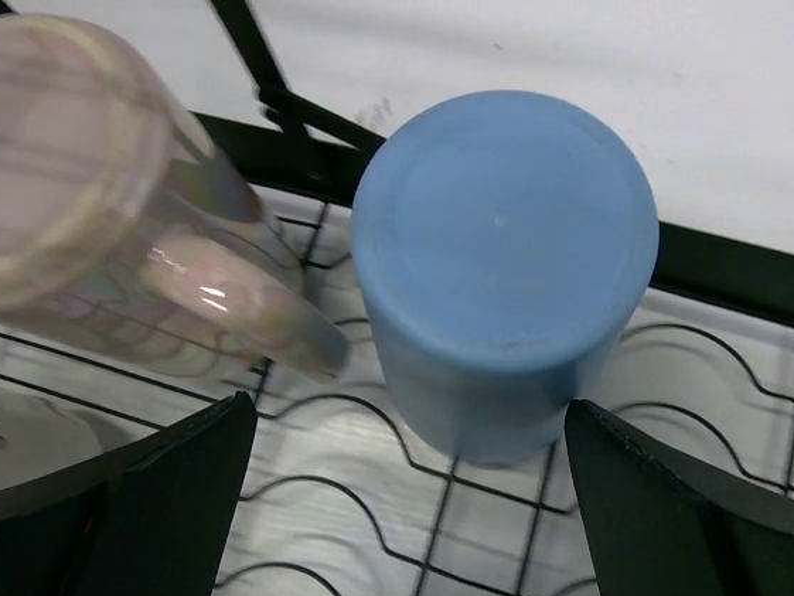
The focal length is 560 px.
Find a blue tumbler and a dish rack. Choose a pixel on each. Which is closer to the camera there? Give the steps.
Blue tumbler: pixel (505, 218), depth ≈ 11.4 cm
Dish rack: pixel (382, 558), depth ≈ 24.3 cm
Depths: 11.4 < 24.3
Answer: blue tumbler
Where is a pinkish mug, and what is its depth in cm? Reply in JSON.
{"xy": [128, 247], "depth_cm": 14.9}
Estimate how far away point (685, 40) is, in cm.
28.9
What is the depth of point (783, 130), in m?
0.273
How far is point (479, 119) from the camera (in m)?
0.118
